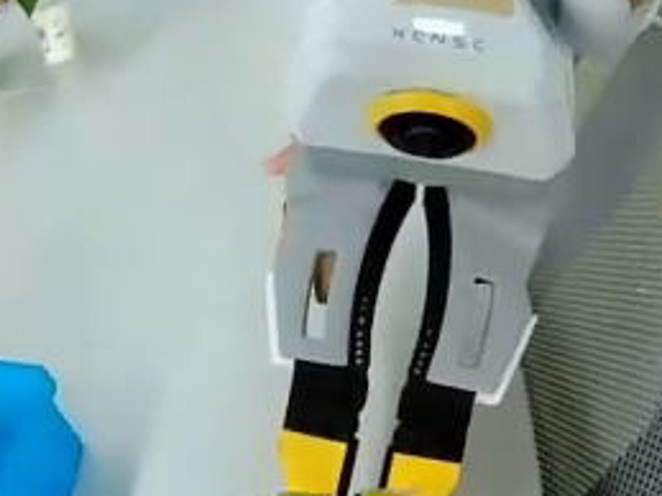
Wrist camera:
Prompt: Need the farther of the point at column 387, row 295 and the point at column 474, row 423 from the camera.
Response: the point at column 387, row 295

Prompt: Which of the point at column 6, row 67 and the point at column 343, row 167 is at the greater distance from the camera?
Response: the point at column 6, row 67

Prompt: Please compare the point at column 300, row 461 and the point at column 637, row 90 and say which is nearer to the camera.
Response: the point at column 300, row 461

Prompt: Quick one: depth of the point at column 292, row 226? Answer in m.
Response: approximately 0.163 m

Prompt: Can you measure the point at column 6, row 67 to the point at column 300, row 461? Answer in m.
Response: approximately 0.777 m

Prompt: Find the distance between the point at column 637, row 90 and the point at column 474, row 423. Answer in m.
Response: approximately 0.182 m

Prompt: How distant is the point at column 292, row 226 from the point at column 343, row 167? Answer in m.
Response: approximately 0.024 m

